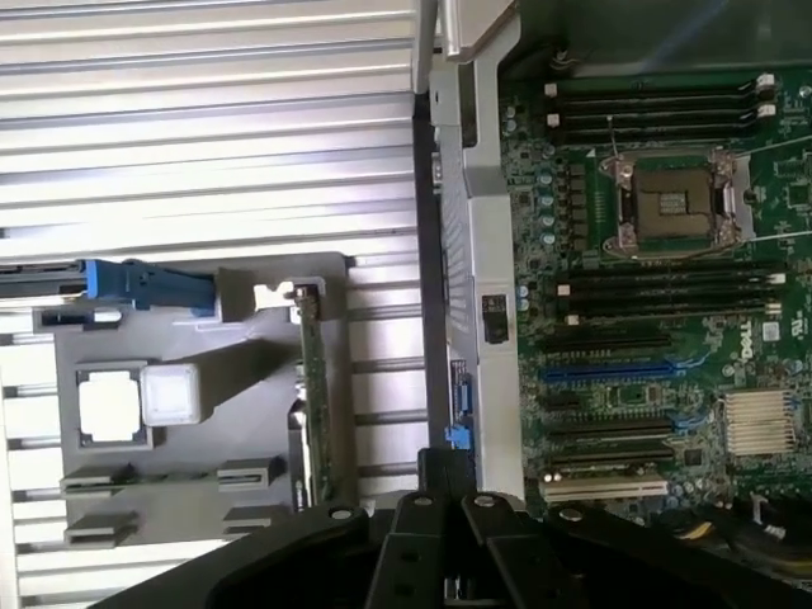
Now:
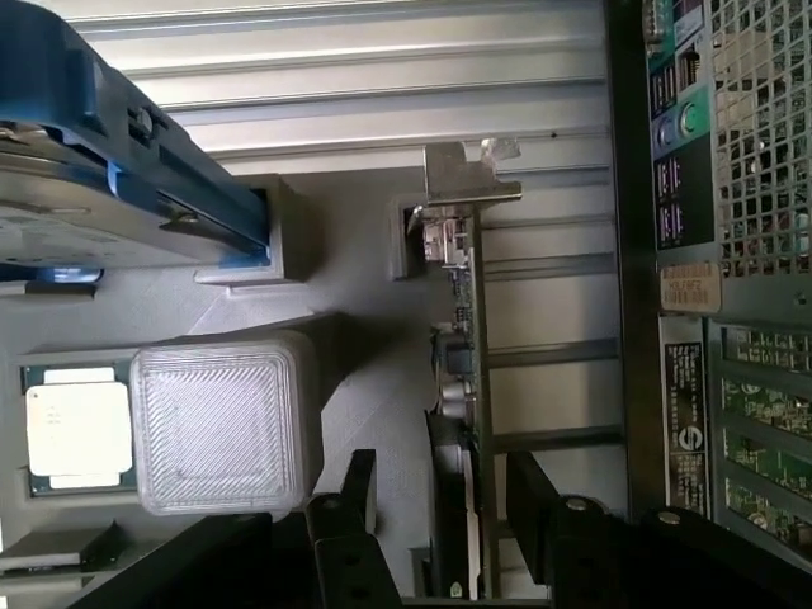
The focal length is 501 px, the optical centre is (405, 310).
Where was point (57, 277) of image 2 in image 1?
[97, 318]
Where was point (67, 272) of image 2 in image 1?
[103, 315]
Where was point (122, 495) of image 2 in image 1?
[133, 445]
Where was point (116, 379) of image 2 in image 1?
[130, 378]
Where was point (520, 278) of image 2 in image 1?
[372, 319]
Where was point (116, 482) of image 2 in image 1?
[130, 438]
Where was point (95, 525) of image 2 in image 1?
[118, 464]
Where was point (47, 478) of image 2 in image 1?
[90, 435]
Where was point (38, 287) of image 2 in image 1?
[88, 326]
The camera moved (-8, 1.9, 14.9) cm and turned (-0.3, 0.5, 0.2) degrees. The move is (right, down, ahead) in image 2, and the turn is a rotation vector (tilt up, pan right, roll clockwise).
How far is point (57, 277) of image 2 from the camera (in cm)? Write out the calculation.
Match in image 1: (97, 318)
Lens distortion: small
Corrected for the turn = (97, 318) rotated by (0.3, -0.5, -0.2) degrees = (91, 317)
Shift in y = 317 - 277 = 40 px
Pixels from centre = 317 - 310 = 7 px
Depth = (focal length * move down - pixels from centre * move ahead) / shift = (501 * 1.9 - 7 * 14.9) / 40 = (951.9 - 104.3) / 40 = 847.6 / 40 = 21.2 cm
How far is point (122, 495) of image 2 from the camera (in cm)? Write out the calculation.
Match in image 1: (133, 445)
Lens distortion: small
Corrected for the turn = (133, 445) rotated by (0.3, -0.5, -0.2) degrees = (128, 444)
Shift in y = 444 - 495 = -51 px
Pixels from centre = 444 - 310 = 134 px
Depth = (focal length * move down - pixels from centre * move ahead) / shift = (501 * 1.9 - 134 * 14.9) / (-51) = (951.9 - 1996.6) / (-51) = -1044.7 / (-51) = 20.5 cm
